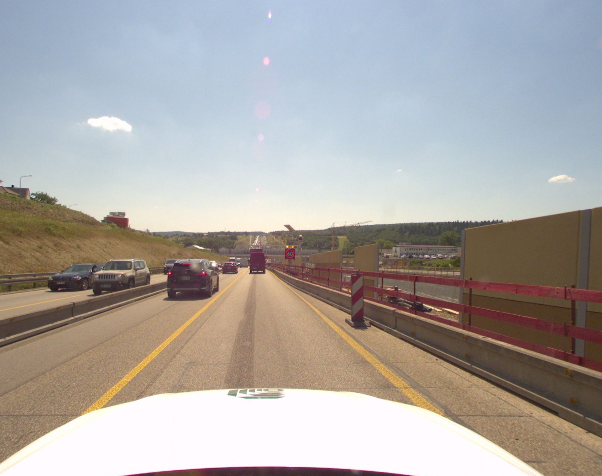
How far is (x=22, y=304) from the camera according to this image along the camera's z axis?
11139 mm

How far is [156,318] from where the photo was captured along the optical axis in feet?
28.3

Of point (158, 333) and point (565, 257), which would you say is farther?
point (565, 257)

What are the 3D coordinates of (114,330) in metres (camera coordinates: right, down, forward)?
(-4.25, 2.06, 7.10)

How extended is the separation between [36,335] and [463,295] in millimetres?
14316

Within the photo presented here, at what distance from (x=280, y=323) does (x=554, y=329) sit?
506cm

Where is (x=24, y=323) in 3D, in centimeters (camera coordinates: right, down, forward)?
(-561, 168, 606)

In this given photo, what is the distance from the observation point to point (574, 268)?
9.88 m

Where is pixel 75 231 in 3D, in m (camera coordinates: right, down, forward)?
(-29.80, -0.94, 41.09)

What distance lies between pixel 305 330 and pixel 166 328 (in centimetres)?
314

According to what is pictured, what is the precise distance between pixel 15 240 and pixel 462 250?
109 ft

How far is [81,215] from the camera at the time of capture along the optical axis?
66.7 meters

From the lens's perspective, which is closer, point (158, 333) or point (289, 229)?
point (158, 333)

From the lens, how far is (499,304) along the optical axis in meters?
12.4

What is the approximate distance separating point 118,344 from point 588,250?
11079 mm

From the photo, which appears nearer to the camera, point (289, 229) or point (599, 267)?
point (599, 267)

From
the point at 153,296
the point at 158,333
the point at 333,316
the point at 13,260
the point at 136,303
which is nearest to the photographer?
the point at 158,333

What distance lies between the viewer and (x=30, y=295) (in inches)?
570

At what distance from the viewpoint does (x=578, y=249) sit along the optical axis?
9.84m

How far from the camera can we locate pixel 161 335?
6.56m

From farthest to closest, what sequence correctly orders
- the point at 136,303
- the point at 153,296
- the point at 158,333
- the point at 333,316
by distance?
1. the point at 153,296
2. the point at 136,303
3. the point at 333,316
4. the point at 158,333

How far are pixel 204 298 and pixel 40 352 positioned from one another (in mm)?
8172

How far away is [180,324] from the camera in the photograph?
7.74 metres
